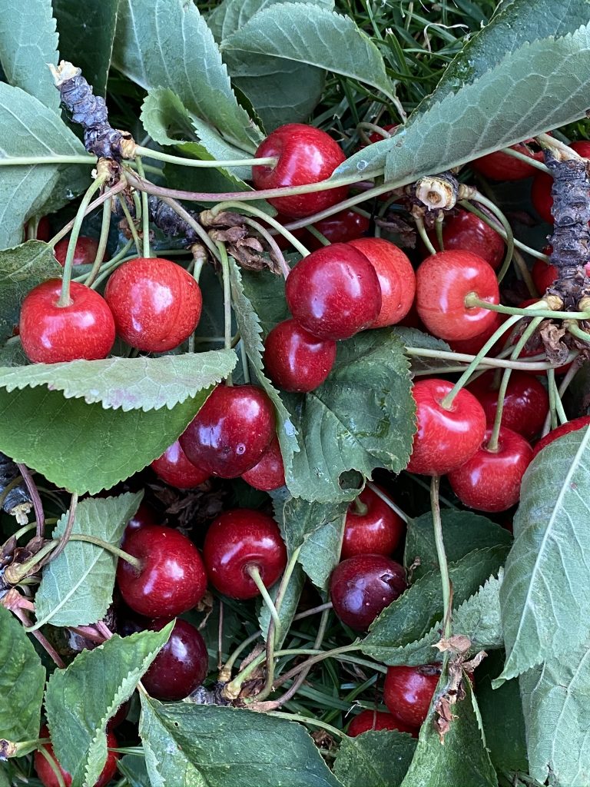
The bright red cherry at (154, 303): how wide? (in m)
0.022
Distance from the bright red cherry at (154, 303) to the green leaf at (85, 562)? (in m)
0.071
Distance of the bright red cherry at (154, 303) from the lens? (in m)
0.248
